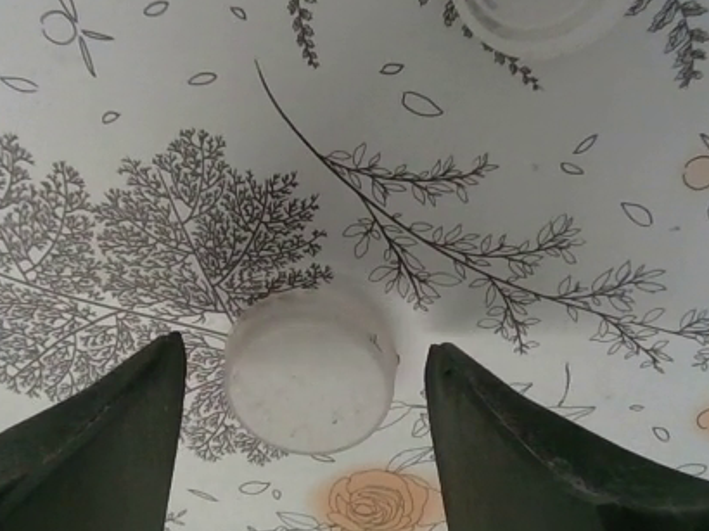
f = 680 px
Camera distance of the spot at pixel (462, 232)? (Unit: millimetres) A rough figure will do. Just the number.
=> 149
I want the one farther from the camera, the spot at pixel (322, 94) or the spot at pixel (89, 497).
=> spot at pixel (322, 94)
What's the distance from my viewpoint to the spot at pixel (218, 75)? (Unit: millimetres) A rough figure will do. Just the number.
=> 134
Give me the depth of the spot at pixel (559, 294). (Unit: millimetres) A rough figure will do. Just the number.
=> 155
